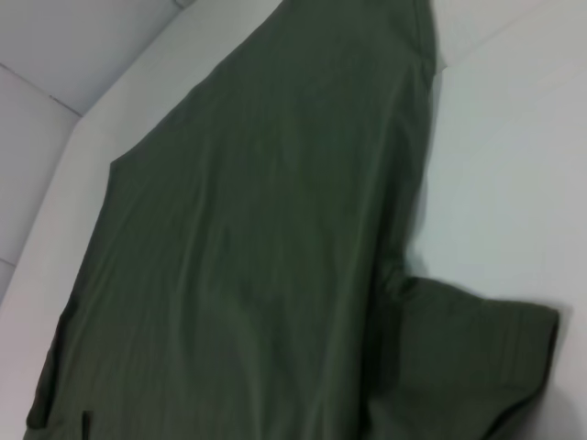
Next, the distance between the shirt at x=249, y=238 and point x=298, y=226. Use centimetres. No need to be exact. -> About 6 cm, straight-line.
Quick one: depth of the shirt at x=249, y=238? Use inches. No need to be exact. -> It's roughly 17 in from the lens.
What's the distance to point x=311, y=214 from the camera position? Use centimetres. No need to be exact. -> About 39 cm.
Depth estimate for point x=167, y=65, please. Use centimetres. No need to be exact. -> 90 cm or so.
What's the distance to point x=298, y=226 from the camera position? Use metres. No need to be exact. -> I'd estimate 0.40 m.
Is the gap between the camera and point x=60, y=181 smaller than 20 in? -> No
